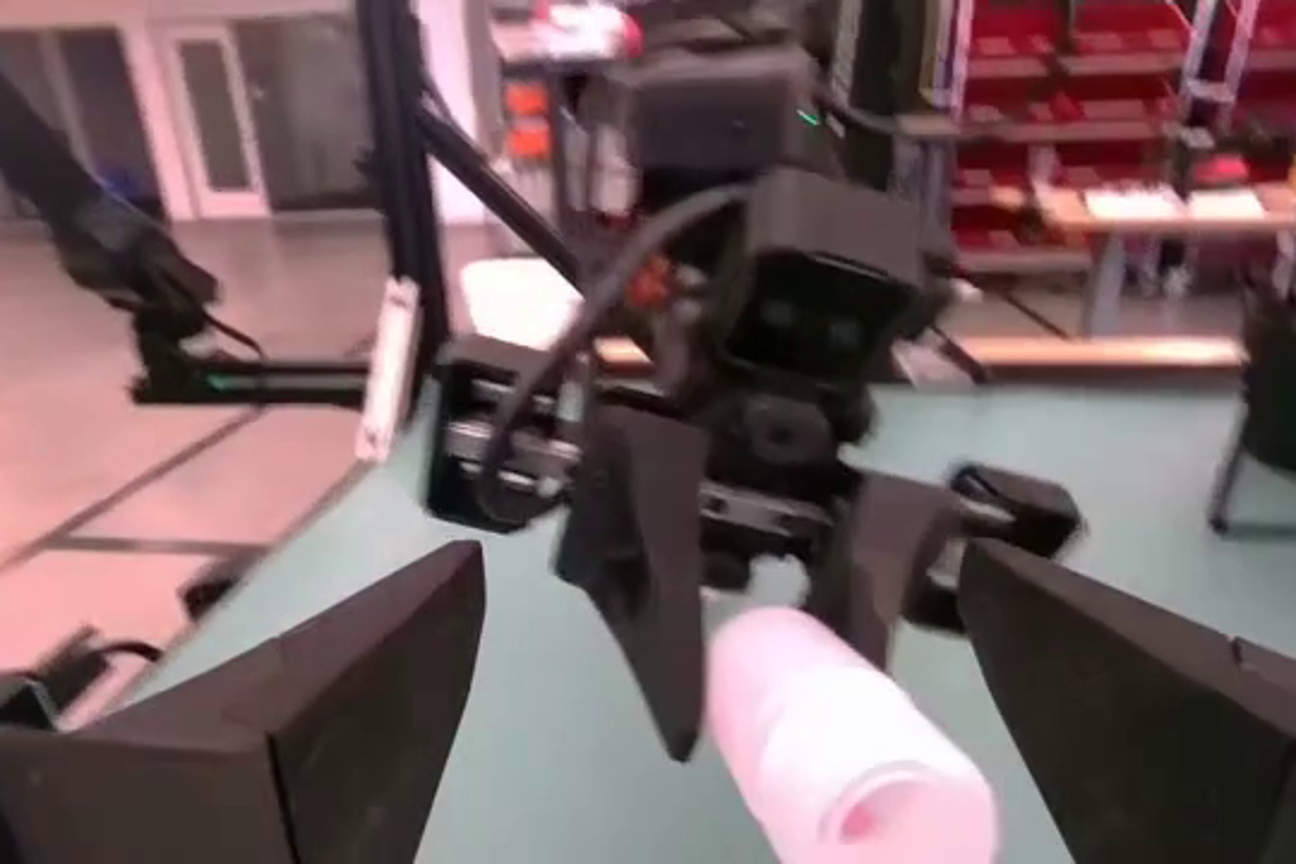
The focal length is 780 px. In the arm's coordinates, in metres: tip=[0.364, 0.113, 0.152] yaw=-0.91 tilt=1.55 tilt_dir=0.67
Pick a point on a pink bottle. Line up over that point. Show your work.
Pink bottle: pixel (865, 790)
Spot straight below the gripper: (725, 772)
Error right in the image: about 0.018 m
Error up in the image: about -0.016 m
Image right, in the arm's axes = (cos(yaw), sin(yaw)) = (cos(-0.91), sin(-0.91)) = (0.614, -0.790)
Image up, in the arm's axes = (-sin(yaw), cos(yaw)) = (0.790, 0.614)
Move = error right * image right + error up * image up = 0.018 * (0.614, -0.790) + (-0.016) * (0.790, 0.614) = (-0.002, -0.024) m
Goal = tip + move = (0.364, 0.113) + (-0.002, -0.024) = (0.362, 0.089) m
Distance to move = sqrt((-0.002)^2 + (-0.024)^2) = 0.024 m
Lined up before the move (within 0.02 m)? 0.024 >= 0.02, so no
